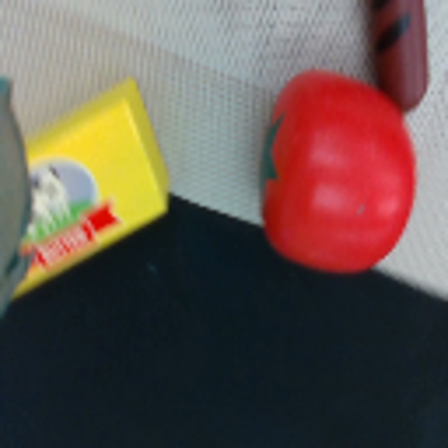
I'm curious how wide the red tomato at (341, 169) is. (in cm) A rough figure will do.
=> Just about 5cm.
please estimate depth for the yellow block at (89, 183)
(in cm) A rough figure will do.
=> That's 17cm.
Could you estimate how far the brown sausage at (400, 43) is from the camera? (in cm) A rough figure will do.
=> That's 16cm.
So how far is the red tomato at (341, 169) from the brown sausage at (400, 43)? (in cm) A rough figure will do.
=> I get 4cm.
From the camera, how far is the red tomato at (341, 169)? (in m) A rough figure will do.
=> 0.15m, roughly.
